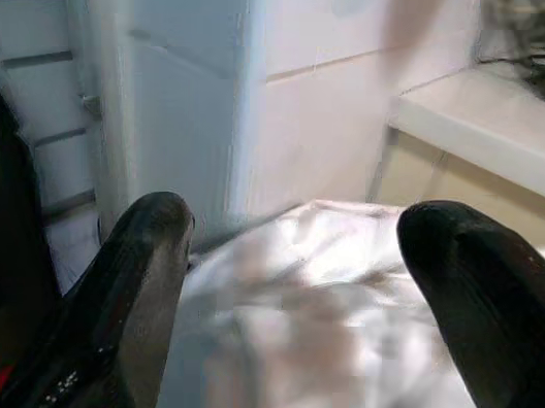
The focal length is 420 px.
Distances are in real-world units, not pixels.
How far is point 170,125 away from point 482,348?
0.281 metres

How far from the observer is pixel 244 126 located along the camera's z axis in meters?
0.264

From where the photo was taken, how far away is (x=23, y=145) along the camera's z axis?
38.7 centimetres

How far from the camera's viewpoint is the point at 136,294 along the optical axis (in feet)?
0.210

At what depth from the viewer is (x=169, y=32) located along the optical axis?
271 mm

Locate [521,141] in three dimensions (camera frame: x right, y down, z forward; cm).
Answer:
(22.1, -5.6, 37.1)

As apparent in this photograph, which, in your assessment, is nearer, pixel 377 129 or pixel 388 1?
pixel 388 1

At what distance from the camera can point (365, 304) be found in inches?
6.53

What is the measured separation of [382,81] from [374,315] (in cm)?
26.2

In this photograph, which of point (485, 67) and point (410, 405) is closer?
point (410, 405)

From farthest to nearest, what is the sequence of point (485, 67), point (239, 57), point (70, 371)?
point (485, 67) > point (239, 57) > point (70, 371)

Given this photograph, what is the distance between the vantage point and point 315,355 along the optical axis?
5.48 inches

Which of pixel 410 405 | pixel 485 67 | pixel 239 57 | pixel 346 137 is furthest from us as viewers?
pixel 485 67

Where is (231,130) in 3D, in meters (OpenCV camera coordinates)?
(-0.027, -0.048, 0.269)

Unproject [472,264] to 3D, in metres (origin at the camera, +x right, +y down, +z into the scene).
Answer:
(0.036, 0.011, 0.075)

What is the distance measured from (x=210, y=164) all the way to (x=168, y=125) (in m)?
0.050

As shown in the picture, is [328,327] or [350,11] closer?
[328,327]

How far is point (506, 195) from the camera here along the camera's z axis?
39.0 cm

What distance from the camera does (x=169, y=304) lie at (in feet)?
0.276

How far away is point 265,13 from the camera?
221mm

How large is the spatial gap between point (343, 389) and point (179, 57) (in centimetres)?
22.9

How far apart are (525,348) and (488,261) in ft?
0.047

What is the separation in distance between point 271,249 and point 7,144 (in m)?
0.285
